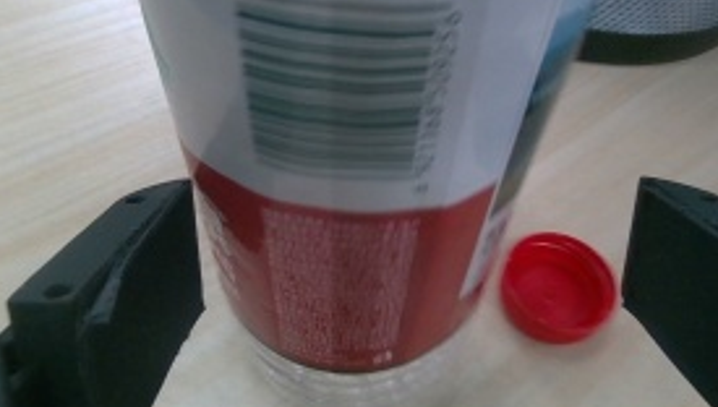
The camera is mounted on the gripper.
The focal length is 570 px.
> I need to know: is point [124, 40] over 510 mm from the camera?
No
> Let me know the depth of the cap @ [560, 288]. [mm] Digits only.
172
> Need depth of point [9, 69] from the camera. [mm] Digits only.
223
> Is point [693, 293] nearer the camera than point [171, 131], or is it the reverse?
point [693, 293]
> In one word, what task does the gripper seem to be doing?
Grasping
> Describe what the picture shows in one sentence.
A labelled container with a barcode and a red band stands on a light wood surface between two black gripper fingers, with a small red bottle cap beside it and part of a mesh object in the background.
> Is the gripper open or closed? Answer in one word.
Open
